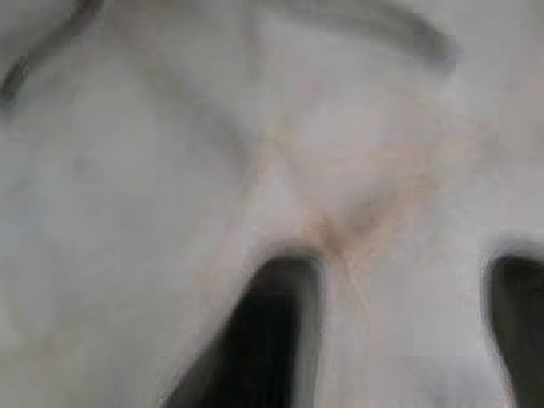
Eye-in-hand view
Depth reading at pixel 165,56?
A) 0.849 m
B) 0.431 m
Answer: A)
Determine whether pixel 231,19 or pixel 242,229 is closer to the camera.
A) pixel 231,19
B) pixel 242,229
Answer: B)
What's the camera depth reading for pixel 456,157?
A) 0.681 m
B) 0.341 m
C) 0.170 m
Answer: A)
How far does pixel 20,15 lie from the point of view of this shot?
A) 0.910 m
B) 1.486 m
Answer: A)
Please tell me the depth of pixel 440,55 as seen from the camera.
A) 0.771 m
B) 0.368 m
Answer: A)
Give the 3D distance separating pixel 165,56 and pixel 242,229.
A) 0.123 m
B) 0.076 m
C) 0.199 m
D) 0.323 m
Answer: D)
